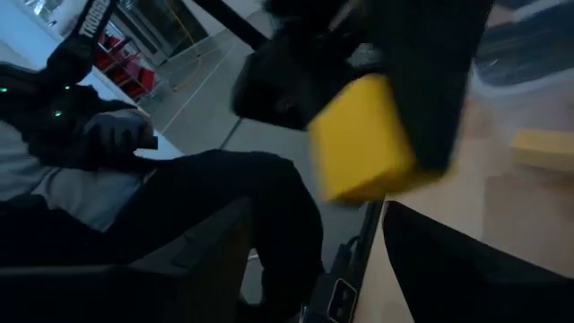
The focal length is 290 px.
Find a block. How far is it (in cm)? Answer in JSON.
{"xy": [364, 139], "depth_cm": 9.1}
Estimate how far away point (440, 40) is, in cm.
8.8
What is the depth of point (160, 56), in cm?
455.0
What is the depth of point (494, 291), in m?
0.05
